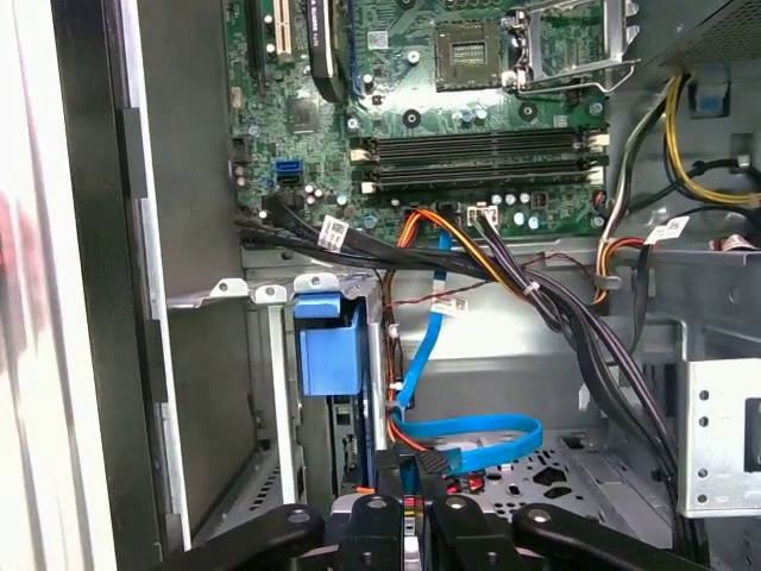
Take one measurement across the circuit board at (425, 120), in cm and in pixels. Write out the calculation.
Physical size ≈ 24.5 cm
Endpoints: (231, 120), (604, 120)
Size in the image = 604 - 231 = 373 px
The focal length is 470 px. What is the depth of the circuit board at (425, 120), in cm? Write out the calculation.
Depth = focal length * physical size / size in the image = 470 * 24.5 / 373 = 30.9 cm
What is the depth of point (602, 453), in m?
0.321
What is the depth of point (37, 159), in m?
0.346
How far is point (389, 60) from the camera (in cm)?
30.7
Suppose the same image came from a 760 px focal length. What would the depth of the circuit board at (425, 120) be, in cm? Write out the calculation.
Depth = focal length * physical size / size in the image = 760 * 24.5 / 373 = 49.9 cm
